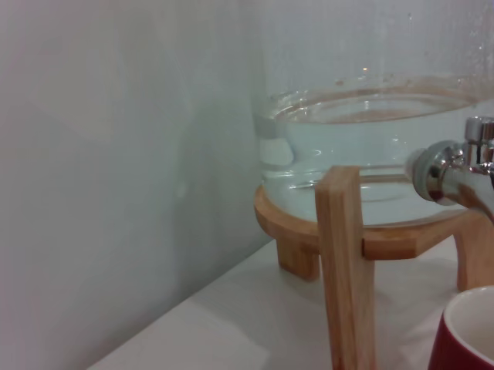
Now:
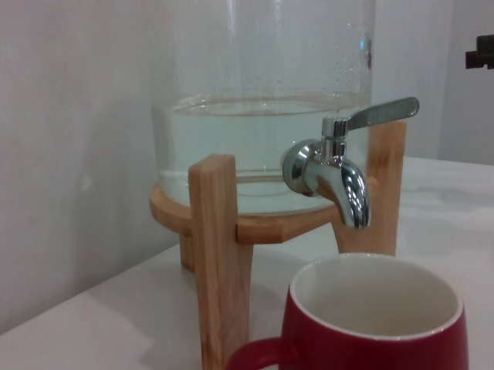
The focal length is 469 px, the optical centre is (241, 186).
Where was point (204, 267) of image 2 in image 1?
[335, 290]
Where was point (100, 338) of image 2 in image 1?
[215, 350]
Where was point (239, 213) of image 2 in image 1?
[364, 226]
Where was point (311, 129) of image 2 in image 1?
[446, 129]
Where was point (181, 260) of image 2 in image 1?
[278, 261]
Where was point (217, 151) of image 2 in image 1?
[334, 160]
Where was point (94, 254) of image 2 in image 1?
[193, 260]
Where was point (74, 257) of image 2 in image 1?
[176, 265]
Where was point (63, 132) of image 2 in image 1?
[158, 142]
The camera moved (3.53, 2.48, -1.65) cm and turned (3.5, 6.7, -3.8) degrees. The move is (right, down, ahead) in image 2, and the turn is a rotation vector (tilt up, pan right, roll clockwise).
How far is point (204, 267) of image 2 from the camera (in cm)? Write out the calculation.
In image 1: (335, 290)
Lens distortion: small
With the camera's turn undone = (335, 290) rotated by (-3.5, -6.7, 3.8) degrees = (272, 323)
Parallax in x = 272 − 204 = 68 px
Pixels from centre = 272 − 241 = 31 px
Depth = (focal length × move right − pixels from centre × move ahead) ÷ parallax = (469 × 3.53 − 31 × (-1.65)) ÷ 68 = (1655.57 − (-51.15)) ÷ 68 = 1706.72 ÷ 68 = 25.1 cm
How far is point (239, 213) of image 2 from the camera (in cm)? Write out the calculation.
In image 1: (364, 226)
Lens distortion: small
With the camera's turn undone = (364, 226) rotated by (-3.5, -6.7, 3.8) degrees = (304, 260)
Parallax in x = 304 − 239 = 65 px
Pixels from centre = 304 − 241 = 63 px
Depth = (focal length × move right − pixels from centre × move ahead) ÷ parallax = (469 × 3.53 − 63 × (-1.65)) ÷ 65 = (1655.57 − (-103.95)) ÷ 65 = 1759.52 ÷ 65 = 27.1 cm
